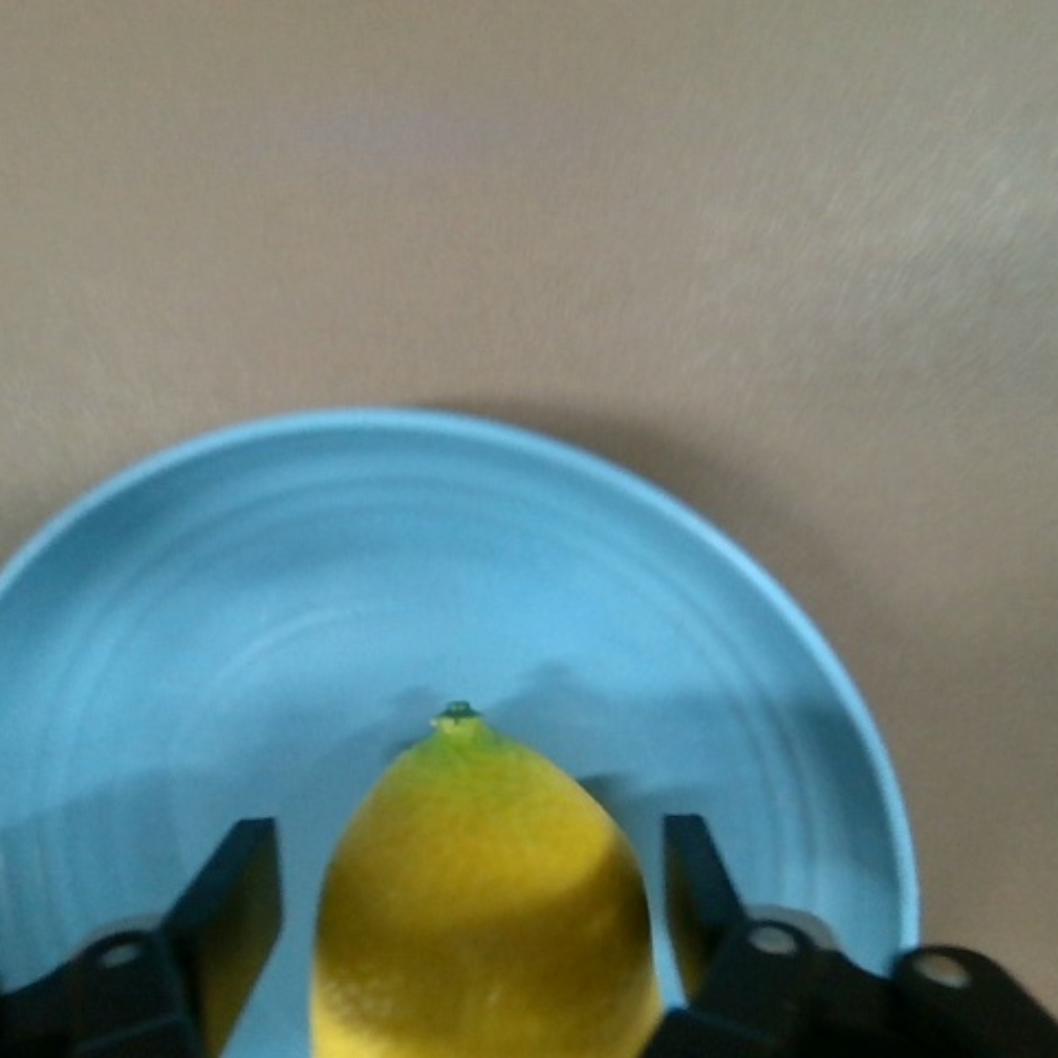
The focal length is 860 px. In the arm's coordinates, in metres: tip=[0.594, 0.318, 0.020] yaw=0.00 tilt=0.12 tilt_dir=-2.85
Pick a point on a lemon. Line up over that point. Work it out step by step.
Lemon: pixel (479, 895)
Where the gripper would land: (471, 842)
Gap right in the image ≈ 0.007 m
Gap up in the image ≈ 0.008 m (as if seen from straight overhead; perspective puts the point's pixel below the landing spot)
Image right, in the arm's axes = (cos(yaw), sin(yaw)) = (cos(0.00), sin(0.00)) = (1.000, 0.000)
Image up, in the arm's axes = (-sin(yaw), cos(yaw)) = (0.000, 1.000)
Move = gap right × image right + gap up × image up = 0.007 × (1.000, 0.000) + 0.008 × (0.000, 1.000) = (0.007, 0.008) m
Goal = tip + move = (0.594, 0.318) + (0.007, 0.008) = (0.601, 0.326) m
Length of the move = √(0.007² + 0.008²) = 0.011 m
Lined up to begin with (within 0.02 m)? 0.011 < 0.02, so yes
